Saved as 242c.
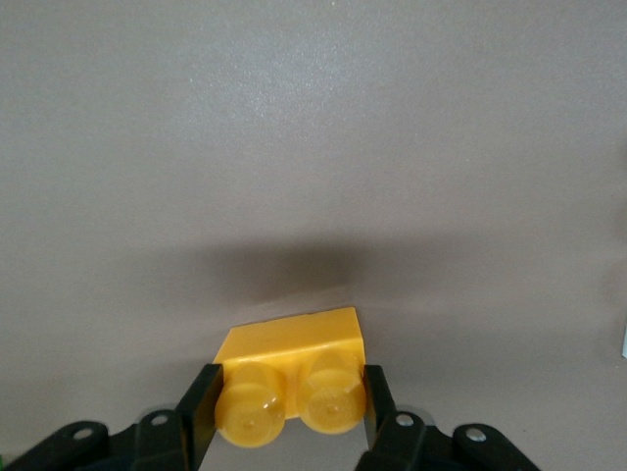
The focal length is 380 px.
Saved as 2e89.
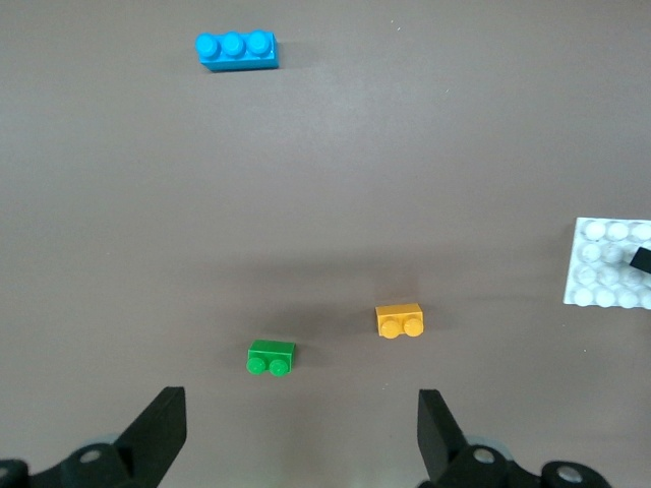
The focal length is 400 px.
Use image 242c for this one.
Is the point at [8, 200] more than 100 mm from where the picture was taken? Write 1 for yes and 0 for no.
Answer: 1
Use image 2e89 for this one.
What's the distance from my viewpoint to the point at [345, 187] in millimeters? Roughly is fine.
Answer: 549 mm
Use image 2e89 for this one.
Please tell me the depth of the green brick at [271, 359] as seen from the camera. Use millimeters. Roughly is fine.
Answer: 558 mm
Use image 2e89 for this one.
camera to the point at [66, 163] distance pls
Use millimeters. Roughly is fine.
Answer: 551 mm
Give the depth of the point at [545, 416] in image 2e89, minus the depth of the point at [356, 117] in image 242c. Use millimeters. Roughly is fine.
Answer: 439 mm
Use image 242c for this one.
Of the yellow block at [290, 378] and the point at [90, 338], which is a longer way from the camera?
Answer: The point at [90, 338]
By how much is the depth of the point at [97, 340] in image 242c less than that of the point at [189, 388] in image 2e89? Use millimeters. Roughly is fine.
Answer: 429 mm
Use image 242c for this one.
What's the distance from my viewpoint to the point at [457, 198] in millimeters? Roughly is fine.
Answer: 179 mm
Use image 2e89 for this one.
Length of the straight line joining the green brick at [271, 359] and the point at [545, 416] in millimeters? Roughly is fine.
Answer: 437 mm
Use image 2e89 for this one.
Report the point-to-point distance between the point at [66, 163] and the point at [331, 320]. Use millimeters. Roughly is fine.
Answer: 439 mm
